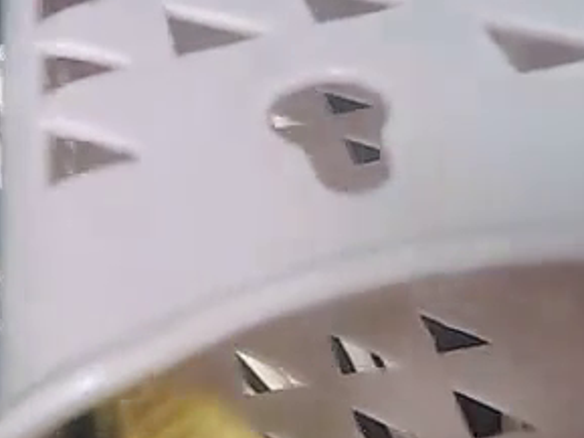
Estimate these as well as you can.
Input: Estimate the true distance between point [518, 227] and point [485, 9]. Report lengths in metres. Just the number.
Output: 0.03
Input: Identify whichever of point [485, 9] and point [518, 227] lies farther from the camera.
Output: point [485, 9]
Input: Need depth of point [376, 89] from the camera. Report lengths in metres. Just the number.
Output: 0.10
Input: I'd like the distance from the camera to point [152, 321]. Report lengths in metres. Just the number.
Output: 0.08
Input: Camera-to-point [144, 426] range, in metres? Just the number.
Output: 0.11
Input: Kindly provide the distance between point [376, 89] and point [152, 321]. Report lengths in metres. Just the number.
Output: 0.04
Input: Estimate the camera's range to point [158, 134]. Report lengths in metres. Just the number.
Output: 0.09
